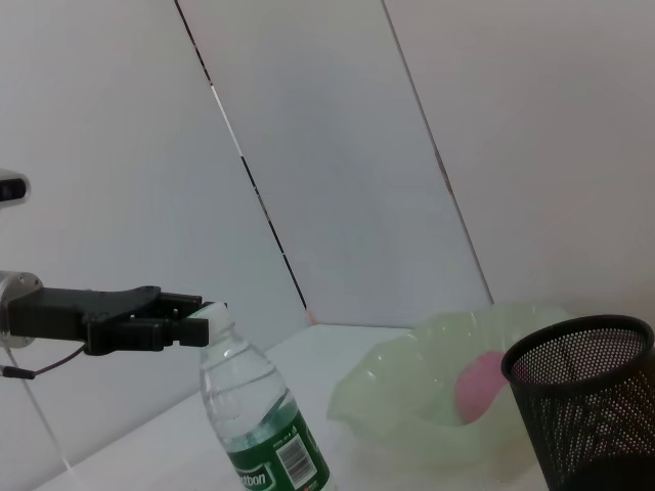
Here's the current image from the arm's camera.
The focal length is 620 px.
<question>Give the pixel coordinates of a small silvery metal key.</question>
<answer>I don't see a small silvery metal key.</answer>
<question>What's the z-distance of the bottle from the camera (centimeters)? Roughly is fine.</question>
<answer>43 cm</answer>
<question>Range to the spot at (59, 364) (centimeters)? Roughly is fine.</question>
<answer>81 cm</answer>
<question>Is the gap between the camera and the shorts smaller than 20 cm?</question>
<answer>I don't see any shorts in this image.</answer>
